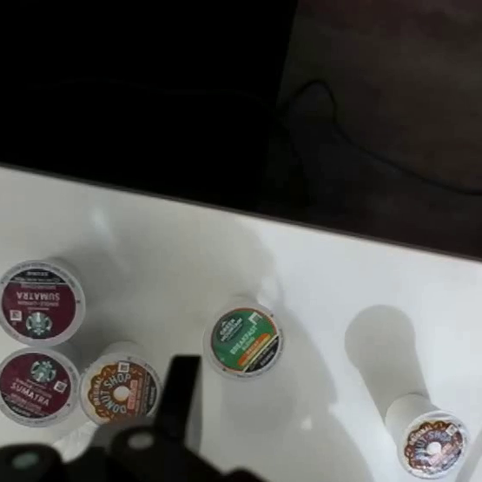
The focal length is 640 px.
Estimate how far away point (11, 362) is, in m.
0.365
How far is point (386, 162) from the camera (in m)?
1.313
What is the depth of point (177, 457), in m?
0.110
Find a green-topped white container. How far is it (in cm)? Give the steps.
Location: (244, 341)
Opposite edges: (222, 374), (267, 307)
Apparent size = √((267 - 222)² + (374 - 307)²) = 81 px
Actual size ≈ 4.9 cm
Depth = focal length × actual size / apparent size = 640 × 4.9 / 81 = 38.7 cm
